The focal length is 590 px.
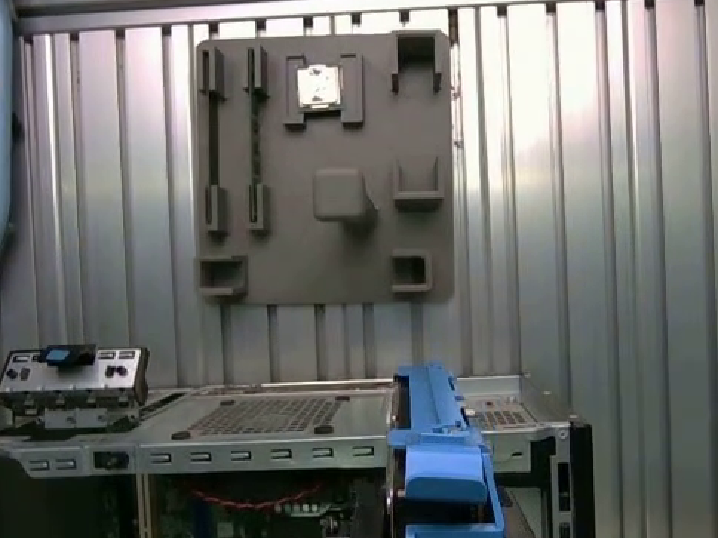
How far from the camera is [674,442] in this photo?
0.452 metres

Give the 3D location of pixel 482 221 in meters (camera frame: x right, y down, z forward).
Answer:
(0.101, -0.038, 0.475)

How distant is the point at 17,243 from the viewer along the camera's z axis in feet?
1.667

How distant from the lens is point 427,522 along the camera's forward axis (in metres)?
0.124

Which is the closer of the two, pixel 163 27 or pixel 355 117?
pixel 355 117

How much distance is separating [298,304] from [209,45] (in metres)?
0.218

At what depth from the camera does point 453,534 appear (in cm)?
11.8

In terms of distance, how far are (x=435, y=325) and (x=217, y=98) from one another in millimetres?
252

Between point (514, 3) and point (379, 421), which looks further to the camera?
point (514, 3)

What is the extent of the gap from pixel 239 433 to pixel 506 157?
29.8cm

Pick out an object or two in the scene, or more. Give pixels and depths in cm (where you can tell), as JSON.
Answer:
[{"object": "grey fixture plate", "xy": [324, 168]}, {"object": "disk", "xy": [435, 463], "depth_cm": 12.8}, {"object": "small metal bracket", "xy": [70, 374], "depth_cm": 36.7}]

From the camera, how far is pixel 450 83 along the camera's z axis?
0.474m

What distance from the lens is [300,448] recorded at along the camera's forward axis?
0.311 m

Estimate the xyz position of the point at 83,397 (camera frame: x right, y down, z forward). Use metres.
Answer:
(-0.169, 0.080, 0.368)

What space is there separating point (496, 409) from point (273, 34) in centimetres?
34.5

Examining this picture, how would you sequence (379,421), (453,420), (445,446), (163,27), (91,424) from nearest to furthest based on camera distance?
1. (445,446)
2. (453,420)
3. (379,421)
4. (91,424)
5. (163,27)

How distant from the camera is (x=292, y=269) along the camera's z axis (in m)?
0.480

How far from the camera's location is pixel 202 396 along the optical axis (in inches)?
17.18
